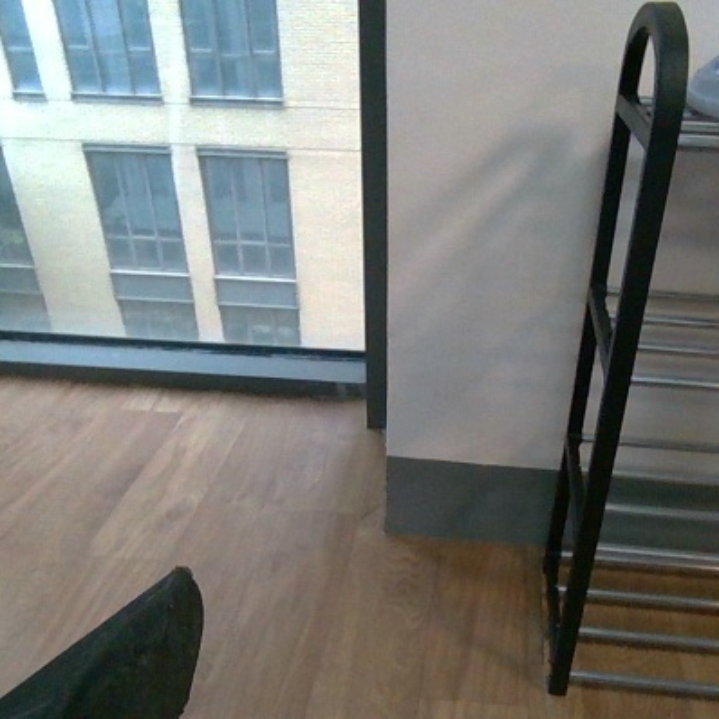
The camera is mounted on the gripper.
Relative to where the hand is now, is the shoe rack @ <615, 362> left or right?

Right.

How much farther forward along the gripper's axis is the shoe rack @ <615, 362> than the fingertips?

36.5 centimeters.

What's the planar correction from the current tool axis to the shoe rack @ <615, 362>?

11.9 centimeters right, 12.3 centimeters down.

